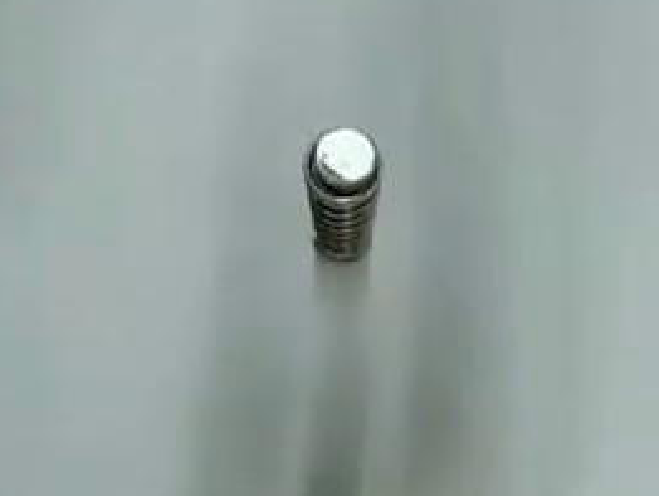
extra camera distance the spot at x=333, y=114 compared to the sprung pin at x=340, y=190 (cm): 6.3
the spot at x=230, y=69 range from camera (cm): 17.1
the spot at x=237, y=321 z-depth (cm): 15.0
the spot at x=338, y=56 depth (cm): 17.1
the spot at x=71, y=298 depth value (cm): 15.2
range the spot at x=215, y=142 to the sprung pin at x=340, y=190 (cm): 7.5
the spot at x=215, y=142 observed depth (cm): 16.4
